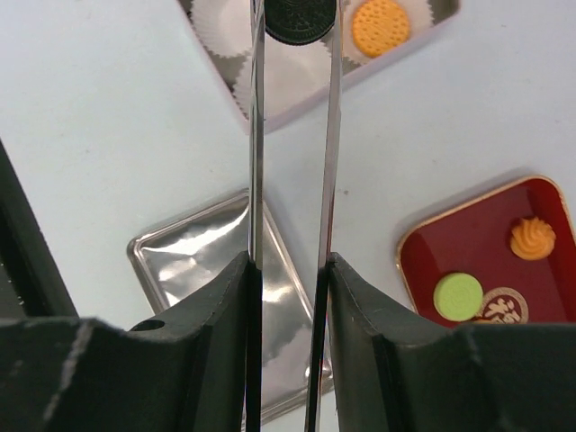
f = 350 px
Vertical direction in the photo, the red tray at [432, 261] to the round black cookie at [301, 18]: up.
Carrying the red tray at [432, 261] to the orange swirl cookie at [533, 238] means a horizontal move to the right in the frame.
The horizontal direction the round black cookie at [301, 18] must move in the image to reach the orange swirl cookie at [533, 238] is right.
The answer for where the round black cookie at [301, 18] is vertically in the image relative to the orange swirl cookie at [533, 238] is up.
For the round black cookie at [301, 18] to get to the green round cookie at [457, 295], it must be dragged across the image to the right.
